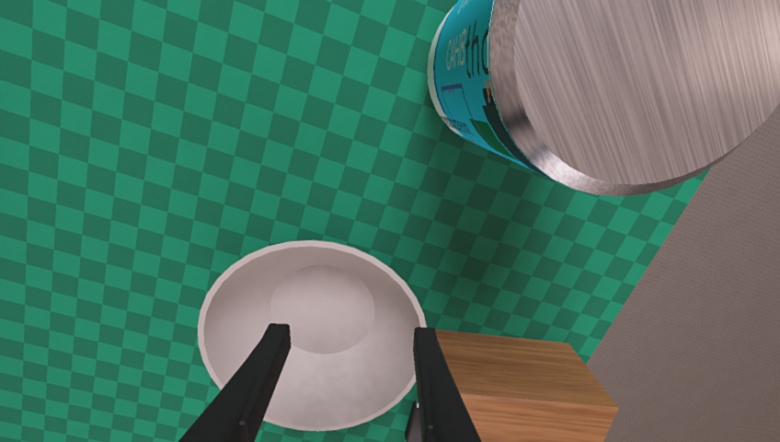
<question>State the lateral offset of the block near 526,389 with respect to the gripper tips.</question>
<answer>Right 0.086 meters.</answer>
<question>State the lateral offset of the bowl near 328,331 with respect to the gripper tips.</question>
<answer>Left 0.025 meters.</answer>
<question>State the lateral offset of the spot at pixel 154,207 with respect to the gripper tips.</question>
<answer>Left 0.117 meters.</answer>
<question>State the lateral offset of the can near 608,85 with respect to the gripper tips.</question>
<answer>Right 0.061 meters.</answer>
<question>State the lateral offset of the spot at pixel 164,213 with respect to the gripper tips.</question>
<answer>Left 0.112 meters.</answer>
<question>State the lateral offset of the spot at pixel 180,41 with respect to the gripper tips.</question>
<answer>Left 0.087 meters.</answer>
